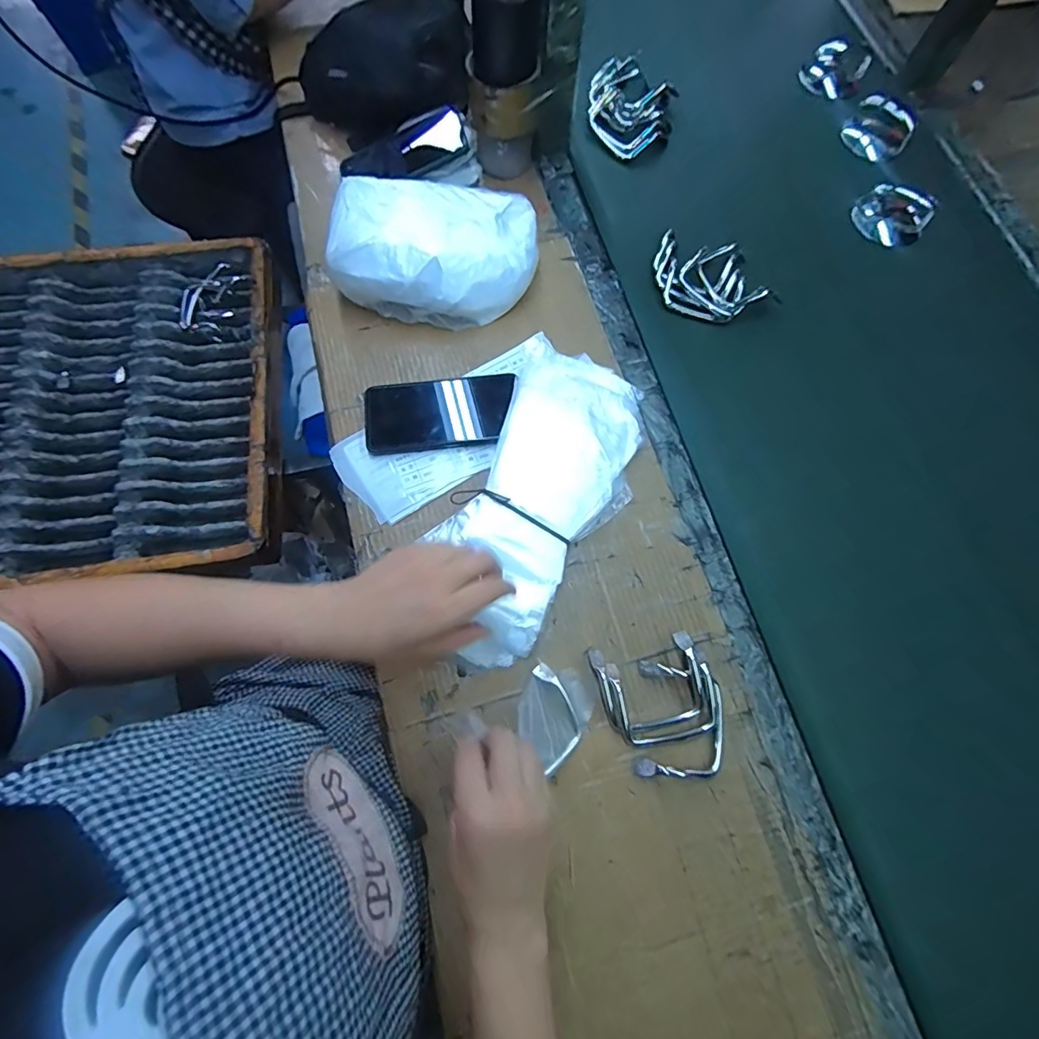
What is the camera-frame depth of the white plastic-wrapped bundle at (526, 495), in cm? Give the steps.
Opposite edges: (615, 374), (460, 655)
True size across the line of sight: about 31.5 cm
Size in pixels = sqrt((615 - 460)^2 + (655 - 374)^2) = 321 px
Focal length: about 490 px
Distance from the camera = focal length * true size / size in pixels = 490 * 31.5 / 321 = 48.1 cm
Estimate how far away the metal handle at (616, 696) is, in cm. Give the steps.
Opposite edges: (600, 700), (712, 678)
True size across the line of sight: about 10.4 cm
Size in pixels = sqrt((712 - 600)^2 + (700 - 678)^2) = 114 px
Distance from the camera = focal length * true size / size in pixels = 490 * 10.4 / 114 = 44.7 cm
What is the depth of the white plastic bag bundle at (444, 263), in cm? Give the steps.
Opposite edges: (325, 252), (538, 252)
True size across the line of sight: about 23.5 cm
Size in pixels = 538 - 325 = 213 px
Distance from the camera = focal length * true size / size in pixels = 490 * 23.5 / 213 = 54.1 cm
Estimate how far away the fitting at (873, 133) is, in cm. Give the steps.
Opposite edges: (899, 101), (857, 156)
True size across the line of sight: about 9.4 cm
Size in pixels = sqrt((899 - 857)^2 + (156 - 101)^2) = 69 px
Distance from the camera = focal length * true size / size in pixels = 490 * 9.4 / 69 = 66.8 cm
